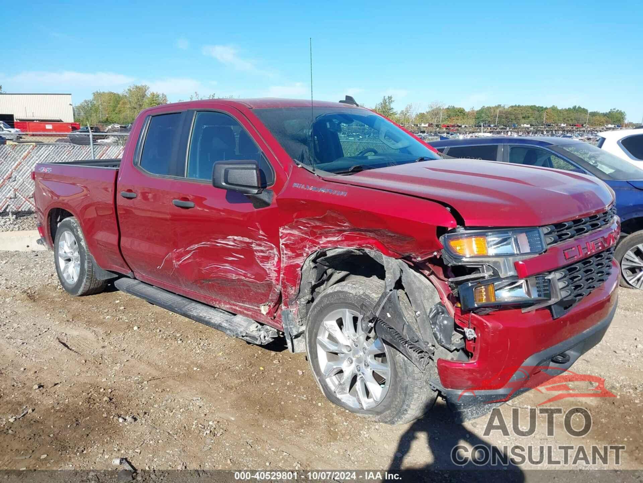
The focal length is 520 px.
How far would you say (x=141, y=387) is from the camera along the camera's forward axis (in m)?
4.00

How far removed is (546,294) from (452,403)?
786mm

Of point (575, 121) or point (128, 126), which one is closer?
point (128, 126)

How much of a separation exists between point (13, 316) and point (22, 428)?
2522mm

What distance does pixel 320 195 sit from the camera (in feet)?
10.9

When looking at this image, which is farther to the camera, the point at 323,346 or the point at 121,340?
the point at 121,340

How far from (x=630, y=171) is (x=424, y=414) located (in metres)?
5.05

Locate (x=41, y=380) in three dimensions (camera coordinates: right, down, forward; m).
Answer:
(-2.22, 1.10, 4.14)

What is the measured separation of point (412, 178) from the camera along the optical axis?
10.9 ft

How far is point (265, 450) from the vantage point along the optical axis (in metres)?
3.19

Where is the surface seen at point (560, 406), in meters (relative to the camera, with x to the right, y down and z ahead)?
(1.63, 1.12, 3.57)

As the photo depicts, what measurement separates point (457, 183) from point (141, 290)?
321 cm

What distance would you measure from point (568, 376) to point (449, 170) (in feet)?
6.07

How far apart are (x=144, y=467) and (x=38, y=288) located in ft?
14.5

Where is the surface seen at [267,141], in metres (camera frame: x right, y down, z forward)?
(-0.39, -0.73, 3.79)

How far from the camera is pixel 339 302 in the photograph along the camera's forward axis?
11.0ft

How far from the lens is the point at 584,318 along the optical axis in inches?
120

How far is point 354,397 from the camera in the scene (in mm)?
3412

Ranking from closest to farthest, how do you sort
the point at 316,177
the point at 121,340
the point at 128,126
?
1. the point at 316,177
2. the point at 121,340
3. the point at 128,126

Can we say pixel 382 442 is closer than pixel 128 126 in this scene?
Yes

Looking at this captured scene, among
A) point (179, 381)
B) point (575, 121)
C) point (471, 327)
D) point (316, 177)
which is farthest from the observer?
point (575, 121)

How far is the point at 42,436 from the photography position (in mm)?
3363

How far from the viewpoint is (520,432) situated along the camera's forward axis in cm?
330
